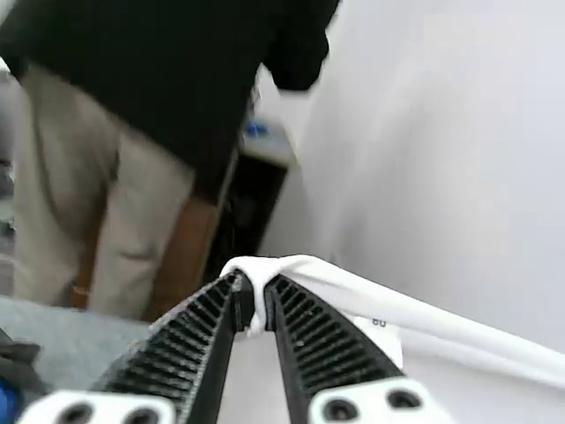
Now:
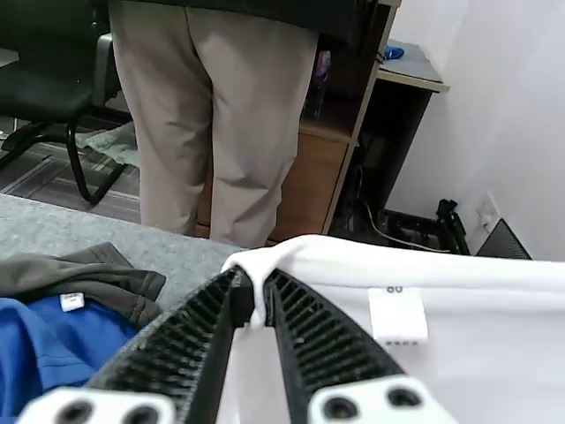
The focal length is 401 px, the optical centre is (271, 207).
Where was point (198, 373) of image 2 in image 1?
on the gripper
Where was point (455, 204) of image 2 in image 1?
hidden
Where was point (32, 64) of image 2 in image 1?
out of view
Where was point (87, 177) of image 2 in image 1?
out of view
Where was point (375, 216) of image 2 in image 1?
hidden
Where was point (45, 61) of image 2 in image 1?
out of view
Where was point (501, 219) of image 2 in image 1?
hidden
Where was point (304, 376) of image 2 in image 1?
on the gripper
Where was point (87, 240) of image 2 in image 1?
out of view
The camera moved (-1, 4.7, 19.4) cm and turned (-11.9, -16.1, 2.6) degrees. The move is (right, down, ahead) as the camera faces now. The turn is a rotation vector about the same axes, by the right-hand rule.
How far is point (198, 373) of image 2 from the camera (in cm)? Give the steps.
Match in image 1: it moves with the camera, so can't triangulate
Depth ≈ 8.4 cm
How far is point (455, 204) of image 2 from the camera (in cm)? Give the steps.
Match in image 1: hidden, so can't triangulate
Depth ≈ 126.8 cm
